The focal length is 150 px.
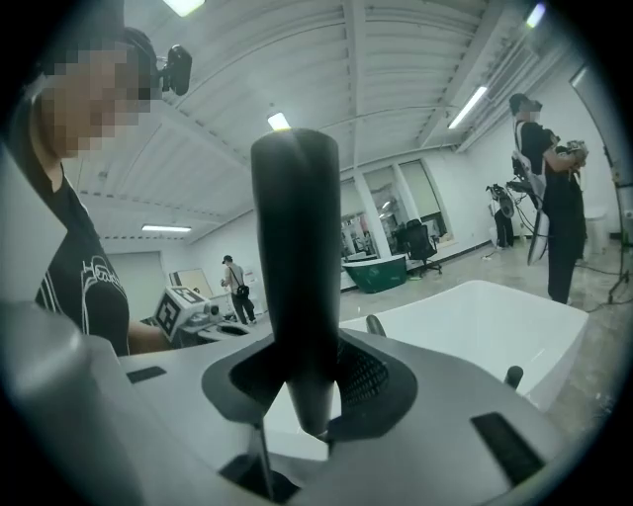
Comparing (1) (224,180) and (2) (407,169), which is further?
(2) (407,169)

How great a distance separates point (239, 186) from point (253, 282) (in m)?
2.25

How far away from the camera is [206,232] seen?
3638 mm

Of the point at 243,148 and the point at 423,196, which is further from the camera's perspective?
the point at 423,196

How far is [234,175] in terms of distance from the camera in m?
2.22

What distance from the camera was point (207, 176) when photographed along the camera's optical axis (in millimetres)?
1941

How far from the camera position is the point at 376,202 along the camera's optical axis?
3119mm

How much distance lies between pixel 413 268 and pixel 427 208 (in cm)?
145.6

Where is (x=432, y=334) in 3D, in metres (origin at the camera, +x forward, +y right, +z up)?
(0.640, 0.651, -0.446)

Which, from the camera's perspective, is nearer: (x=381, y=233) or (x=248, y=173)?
(x=248, y=173)

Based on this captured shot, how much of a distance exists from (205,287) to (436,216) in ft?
21.14

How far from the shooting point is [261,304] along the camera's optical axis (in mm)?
3523

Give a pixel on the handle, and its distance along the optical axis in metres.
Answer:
[295,268], 0.058 metres

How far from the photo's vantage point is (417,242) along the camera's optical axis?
2.67m

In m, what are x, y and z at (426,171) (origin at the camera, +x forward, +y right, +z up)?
(2.757, 2.624, 1.944)

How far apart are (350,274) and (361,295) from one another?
45.2 cm

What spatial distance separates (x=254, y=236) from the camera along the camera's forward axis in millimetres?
3532

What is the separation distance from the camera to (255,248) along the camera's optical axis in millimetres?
3554
